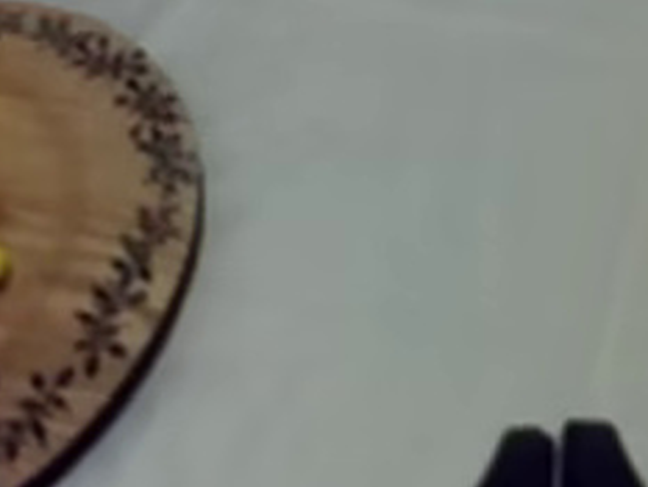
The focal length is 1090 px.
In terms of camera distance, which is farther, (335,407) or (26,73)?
(26,73)

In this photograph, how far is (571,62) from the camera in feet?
1.455

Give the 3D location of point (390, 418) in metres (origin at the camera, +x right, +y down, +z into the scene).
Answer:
(0.020, 0.054, 0.331)

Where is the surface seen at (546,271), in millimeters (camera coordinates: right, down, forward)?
(76, 10, 366)

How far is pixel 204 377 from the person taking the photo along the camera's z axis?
349 millimetres

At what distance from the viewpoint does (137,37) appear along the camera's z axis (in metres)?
0.481

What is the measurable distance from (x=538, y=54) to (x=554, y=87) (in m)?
0.023

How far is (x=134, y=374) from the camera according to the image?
0.350 metres

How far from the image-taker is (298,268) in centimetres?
37.7

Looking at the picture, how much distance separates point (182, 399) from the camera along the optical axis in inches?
13.50

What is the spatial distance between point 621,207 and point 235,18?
20.1 centimetres

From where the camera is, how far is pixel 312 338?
0.356 metres

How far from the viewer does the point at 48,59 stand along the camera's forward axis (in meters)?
0.462

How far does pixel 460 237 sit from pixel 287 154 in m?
0.080

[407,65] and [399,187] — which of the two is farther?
[407,65]

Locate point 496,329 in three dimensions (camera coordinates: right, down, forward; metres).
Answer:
(0.056, 0.028, 0.351)

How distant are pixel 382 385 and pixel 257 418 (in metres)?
0.041

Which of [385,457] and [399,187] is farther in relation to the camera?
[399,187]

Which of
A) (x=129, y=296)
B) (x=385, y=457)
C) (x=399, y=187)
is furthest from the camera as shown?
(x=399, y=187)

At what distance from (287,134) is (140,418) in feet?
0.453

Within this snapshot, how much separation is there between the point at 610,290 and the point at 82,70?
0.789 feet

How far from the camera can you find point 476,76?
0.441m

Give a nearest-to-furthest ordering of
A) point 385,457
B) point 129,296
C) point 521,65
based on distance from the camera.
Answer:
point 385,457 → point 129,296 → point 521,65
